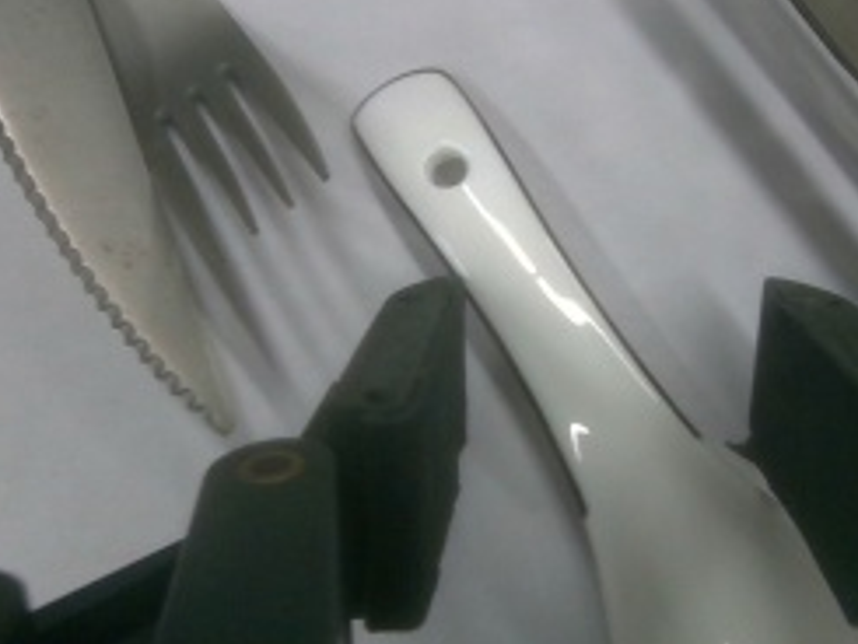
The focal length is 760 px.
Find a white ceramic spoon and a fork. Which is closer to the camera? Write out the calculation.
White ceramic spoon: pixel (730, 631), depth ~ 8.6 cm
Fork: pixel (204, 92), depth ~ 11.5 cm
Depths: 8.6 < 11.5
Closer: white ceramic spoon
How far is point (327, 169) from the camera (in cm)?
11.9
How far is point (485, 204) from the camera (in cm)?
11.7
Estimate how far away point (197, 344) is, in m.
0.10
